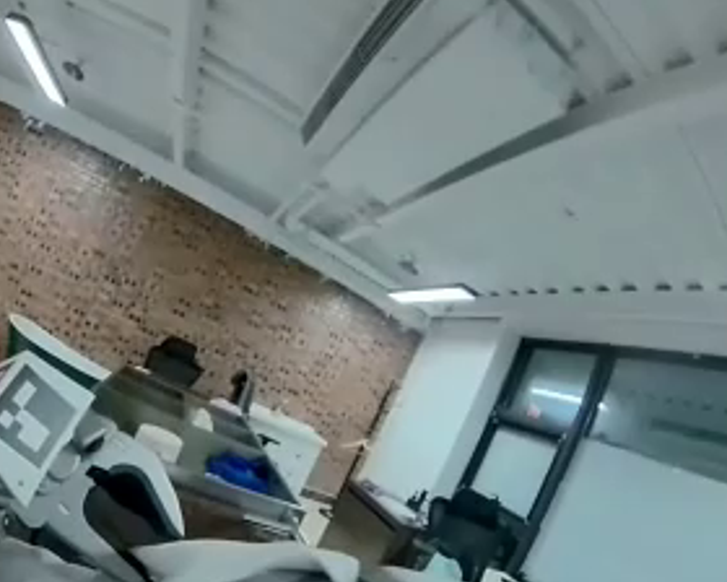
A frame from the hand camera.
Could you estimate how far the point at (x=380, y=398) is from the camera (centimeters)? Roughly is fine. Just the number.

464

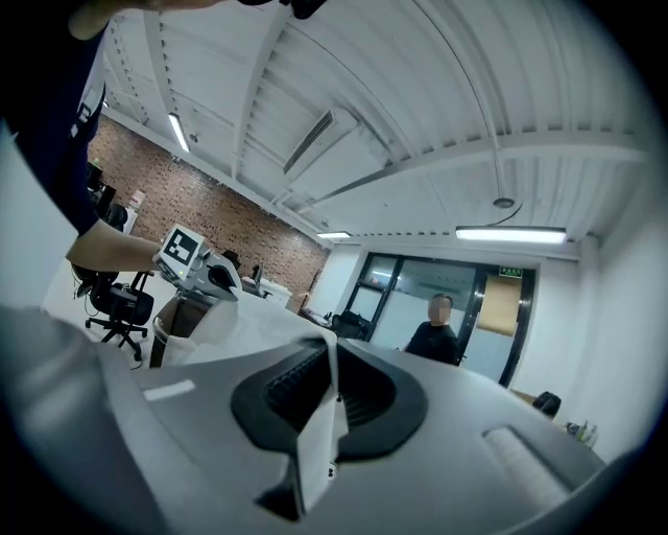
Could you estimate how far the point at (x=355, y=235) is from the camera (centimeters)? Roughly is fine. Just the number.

433

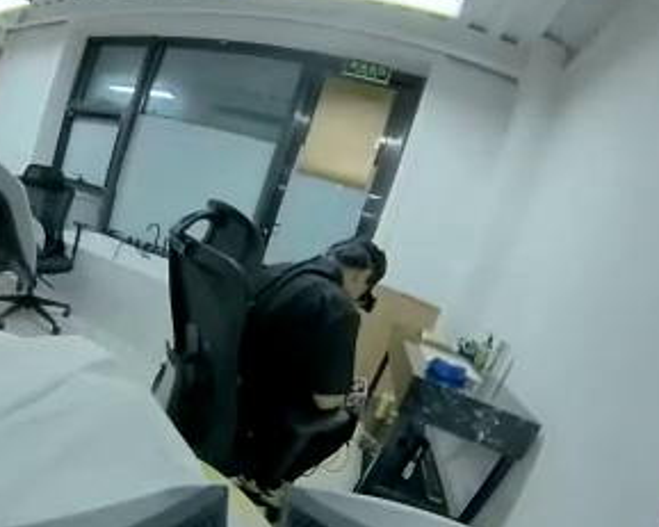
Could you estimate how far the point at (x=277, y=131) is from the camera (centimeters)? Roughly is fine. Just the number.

288

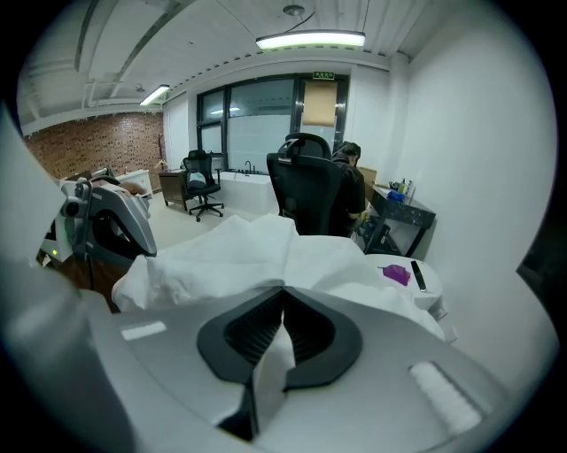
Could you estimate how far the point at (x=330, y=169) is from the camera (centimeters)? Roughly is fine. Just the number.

50

